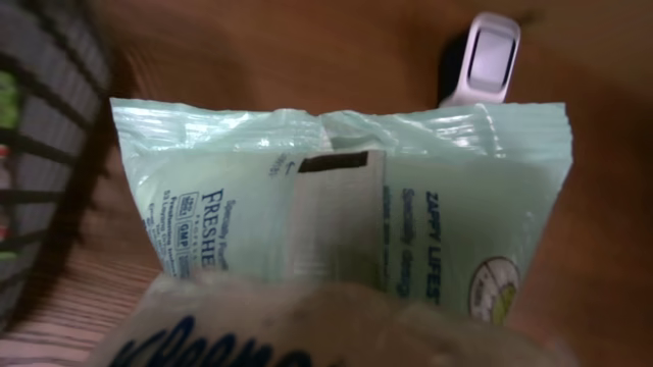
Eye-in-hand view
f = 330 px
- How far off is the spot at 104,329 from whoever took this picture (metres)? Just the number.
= 0.352
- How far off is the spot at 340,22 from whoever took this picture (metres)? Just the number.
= 0.466
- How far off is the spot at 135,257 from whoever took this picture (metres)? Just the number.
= 0.366
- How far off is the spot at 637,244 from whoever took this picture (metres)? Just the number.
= 0.634
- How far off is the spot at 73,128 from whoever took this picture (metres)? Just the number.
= 0.341
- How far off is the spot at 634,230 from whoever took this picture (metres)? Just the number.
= 0.635
